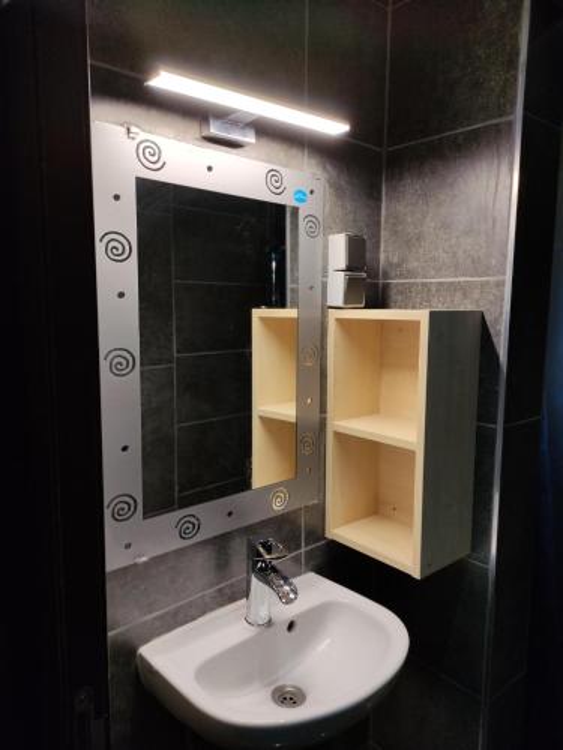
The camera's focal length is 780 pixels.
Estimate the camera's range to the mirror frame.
1.23 meters

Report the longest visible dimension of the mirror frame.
0.64 meters

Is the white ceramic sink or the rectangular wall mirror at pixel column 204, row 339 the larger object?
the rectangular wall mirror

